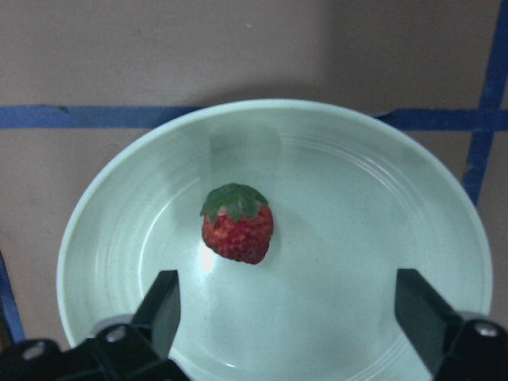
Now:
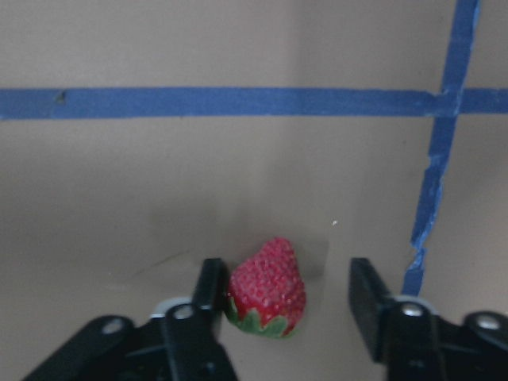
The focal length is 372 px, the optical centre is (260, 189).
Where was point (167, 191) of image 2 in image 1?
out of view
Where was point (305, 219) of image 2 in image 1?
out of view
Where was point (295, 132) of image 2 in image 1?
out of view
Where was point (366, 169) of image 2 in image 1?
out of view
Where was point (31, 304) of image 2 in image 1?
out of view
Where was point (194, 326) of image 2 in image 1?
on the gripper
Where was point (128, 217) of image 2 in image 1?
out of view
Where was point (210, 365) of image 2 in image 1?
on the gripper
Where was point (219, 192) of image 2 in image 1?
out of view
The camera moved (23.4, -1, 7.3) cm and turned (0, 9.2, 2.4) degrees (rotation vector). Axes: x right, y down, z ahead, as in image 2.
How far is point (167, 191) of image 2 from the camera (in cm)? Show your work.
In image 1: out of view, so can't triangulate
Depth: about 13.6 cm
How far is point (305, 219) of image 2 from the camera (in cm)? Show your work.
In image 1: out of view, so can't triangulate
Depth: about 15.0 cm
